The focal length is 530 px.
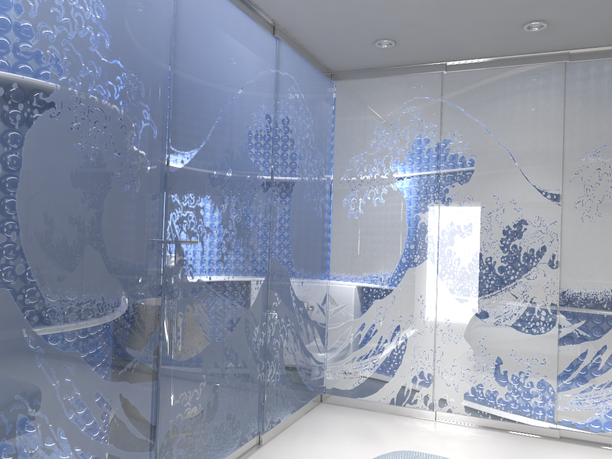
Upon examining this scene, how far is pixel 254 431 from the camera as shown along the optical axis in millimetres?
3388

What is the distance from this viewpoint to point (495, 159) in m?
3.94

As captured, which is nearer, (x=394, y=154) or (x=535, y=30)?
(x=535, y=30)

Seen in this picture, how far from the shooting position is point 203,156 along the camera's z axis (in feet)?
9.13

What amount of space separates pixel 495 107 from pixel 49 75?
312 cm

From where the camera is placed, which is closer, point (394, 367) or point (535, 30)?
point (535, 30)

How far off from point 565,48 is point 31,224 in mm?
3580

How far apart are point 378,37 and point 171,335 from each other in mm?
2410

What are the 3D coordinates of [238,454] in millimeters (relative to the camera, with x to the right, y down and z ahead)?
(-408, 1354, 3189)

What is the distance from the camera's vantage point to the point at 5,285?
1.77 m

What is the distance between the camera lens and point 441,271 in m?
4.07

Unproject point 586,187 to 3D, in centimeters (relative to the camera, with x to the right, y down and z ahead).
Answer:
(197, -30, 372)

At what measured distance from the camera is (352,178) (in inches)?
171

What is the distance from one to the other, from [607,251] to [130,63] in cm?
327

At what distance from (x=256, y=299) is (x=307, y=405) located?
4.05 feet

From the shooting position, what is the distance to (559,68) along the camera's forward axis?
3.79 metres

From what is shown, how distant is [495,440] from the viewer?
12.0ft

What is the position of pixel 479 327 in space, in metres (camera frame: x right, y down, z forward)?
(1.29, 0.73, 3.95)

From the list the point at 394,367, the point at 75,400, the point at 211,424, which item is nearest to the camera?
the point at 75,400

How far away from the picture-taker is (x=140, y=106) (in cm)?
237

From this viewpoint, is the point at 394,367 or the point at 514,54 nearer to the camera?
the point at 514,54

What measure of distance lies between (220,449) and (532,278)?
244 cm

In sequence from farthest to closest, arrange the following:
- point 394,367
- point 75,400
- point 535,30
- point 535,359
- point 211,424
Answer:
point 394,367
point 535,359
point 535,30
point 211,424
point 75,400
